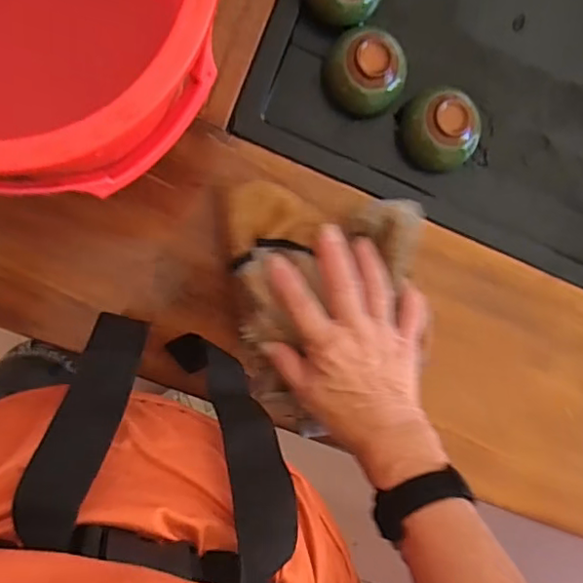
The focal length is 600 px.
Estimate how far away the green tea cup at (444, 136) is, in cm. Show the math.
Endpoints: (439, 88), (439, 173)
Actual span ≈ 6.7 cm
Span in the image = 173 − 88 = 85 px
Depth = focal length × actual span / span in the image = 600 × 6.7 / 85 = 47.3 cm
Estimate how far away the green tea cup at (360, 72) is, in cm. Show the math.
Endpoints: (364, 27), (364, 118)
Actual span ≈ 7.0 cm
Span in the image = 118 − 27 = 91 px
Depth = focal length × actual span / span in the image = 600 × 7.0 / 91 = 46.2 cm
